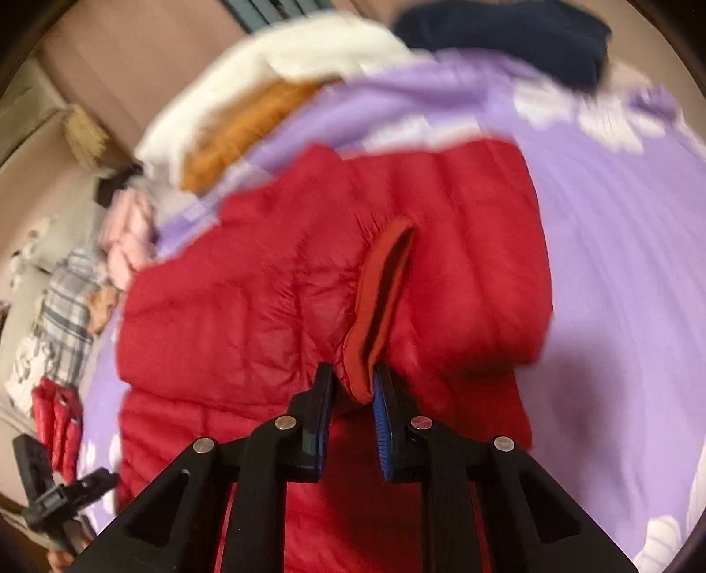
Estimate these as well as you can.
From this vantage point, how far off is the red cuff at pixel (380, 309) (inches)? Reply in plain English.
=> The red cuff at pixel (380, 309) sits 5.1 inches from the camera.
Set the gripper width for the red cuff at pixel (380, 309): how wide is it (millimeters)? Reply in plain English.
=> From the image, the width of the red cuff at pixel (380, 309) is estimated at 20 millimeters.
